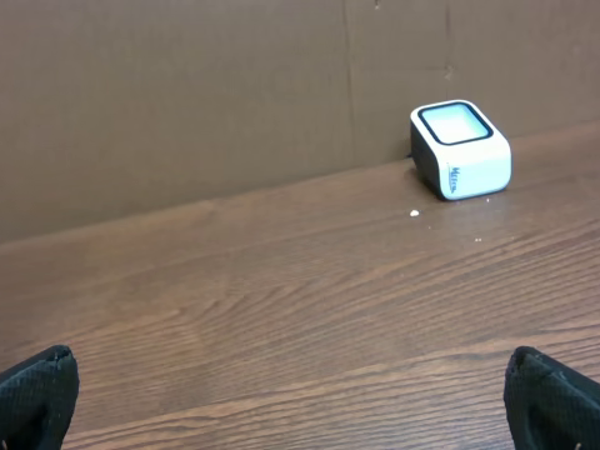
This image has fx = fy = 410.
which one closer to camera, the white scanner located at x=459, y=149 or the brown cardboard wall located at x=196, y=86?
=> The white scanner
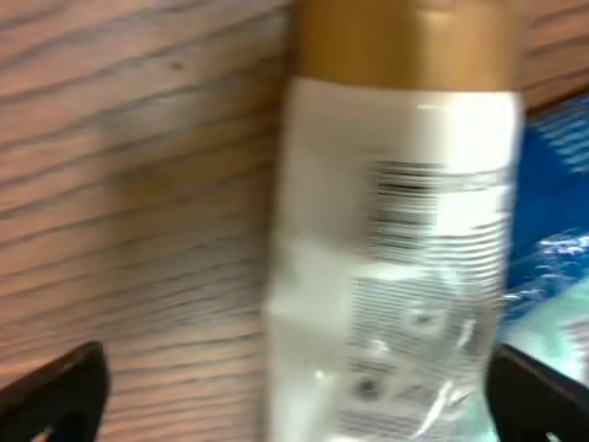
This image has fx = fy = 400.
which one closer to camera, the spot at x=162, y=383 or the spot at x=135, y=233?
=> The spot at x=135, y=233
